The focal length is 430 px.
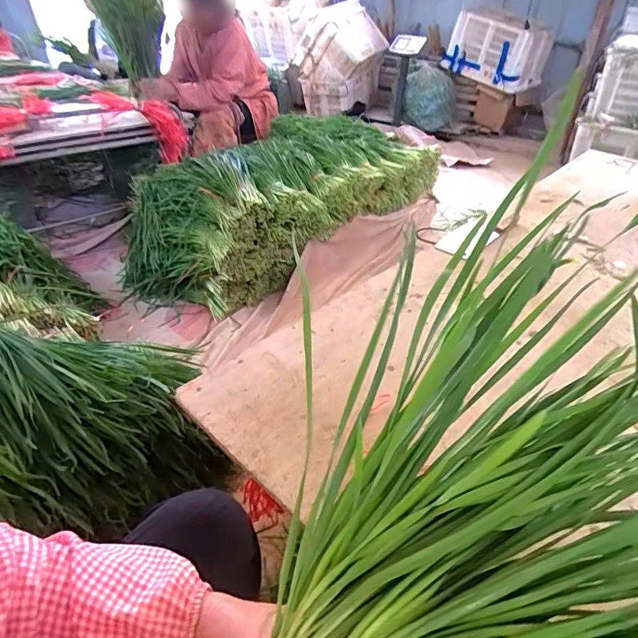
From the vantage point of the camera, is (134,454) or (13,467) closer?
(13,467)

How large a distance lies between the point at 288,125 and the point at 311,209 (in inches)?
23.87

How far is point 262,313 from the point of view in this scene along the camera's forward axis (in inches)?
55.22

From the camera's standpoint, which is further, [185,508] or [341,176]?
[341,176]

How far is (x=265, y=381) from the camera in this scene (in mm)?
639

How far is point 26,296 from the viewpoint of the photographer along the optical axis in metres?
1.026

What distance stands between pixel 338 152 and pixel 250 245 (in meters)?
0.595

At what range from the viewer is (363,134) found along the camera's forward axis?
1.739 m

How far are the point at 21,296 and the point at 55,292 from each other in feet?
0.415

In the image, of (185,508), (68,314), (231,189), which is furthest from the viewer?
(231,189)

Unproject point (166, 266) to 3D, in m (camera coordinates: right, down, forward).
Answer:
(-0.491, -0.169, 1.385)

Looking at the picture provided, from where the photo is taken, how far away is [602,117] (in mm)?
2147

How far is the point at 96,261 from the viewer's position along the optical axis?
1.571 metres

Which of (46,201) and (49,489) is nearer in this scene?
(49,489)

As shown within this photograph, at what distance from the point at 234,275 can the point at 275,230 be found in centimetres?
19.3

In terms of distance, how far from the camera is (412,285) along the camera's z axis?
862 millimetres

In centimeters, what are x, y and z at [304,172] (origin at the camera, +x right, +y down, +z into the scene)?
(-5.0, -50.6, 148.0)

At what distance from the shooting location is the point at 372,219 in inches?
64.81

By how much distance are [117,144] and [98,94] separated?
0.548 ft

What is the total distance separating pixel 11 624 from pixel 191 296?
1173 millimetres

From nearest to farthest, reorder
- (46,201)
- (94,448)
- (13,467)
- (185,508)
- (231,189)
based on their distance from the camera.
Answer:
(185,508) → (13,467) → (94,448) → (231,189) → (46,201)

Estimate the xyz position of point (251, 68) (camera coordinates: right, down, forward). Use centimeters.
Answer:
(-28.5, -105.6, 181.6)

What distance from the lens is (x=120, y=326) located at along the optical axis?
1.351 metres
